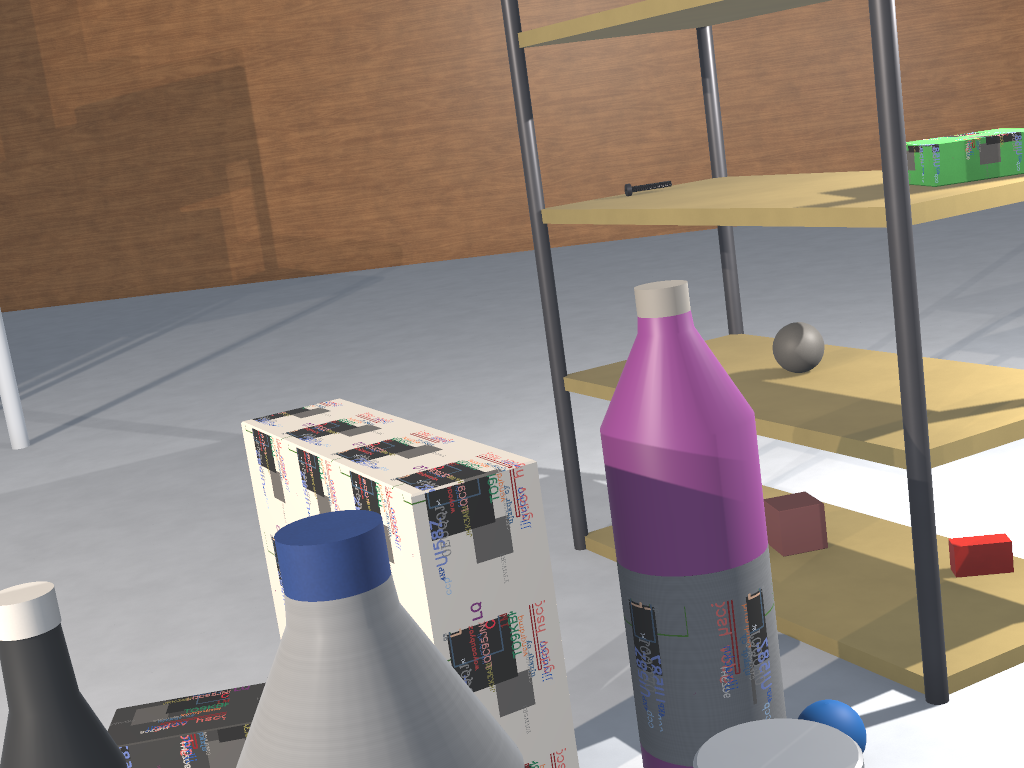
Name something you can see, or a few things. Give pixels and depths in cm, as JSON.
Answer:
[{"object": "box", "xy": [966, 157], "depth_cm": 90.1}]

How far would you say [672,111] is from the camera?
3.928 m

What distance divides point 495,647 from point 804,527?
0.696 meters

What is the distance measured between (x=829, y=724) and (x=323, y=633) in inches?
20.20

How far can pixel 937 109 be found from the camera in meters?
3.781

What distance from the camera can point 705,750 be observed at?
2.085ft

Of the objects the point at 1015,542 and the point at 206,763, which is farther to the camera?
the point at 1015,542

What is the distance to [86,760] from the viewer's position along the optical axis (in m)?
0.612

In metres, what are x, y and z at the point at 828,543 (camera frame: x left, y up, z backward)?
(-0.277, -0.140, -1.159)

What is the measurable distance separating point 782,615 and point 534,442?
0.724 m

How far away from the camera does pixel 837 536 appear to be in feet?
3.849

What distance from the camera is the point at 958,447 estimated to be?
2.823 ft

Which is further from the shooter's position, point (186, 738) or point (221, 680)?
point (221, 680)

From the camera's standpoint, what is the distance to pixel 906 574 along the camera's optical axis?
41.90 inches

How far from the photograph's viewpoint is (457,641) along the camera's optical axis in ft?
1.593

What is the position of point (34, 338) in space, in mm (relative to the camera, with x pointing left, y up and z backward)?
(1309, 125, -3630)

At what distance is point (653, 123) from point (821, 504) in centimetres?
294.7

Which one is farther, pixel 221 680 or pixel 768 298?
pixel 768 298
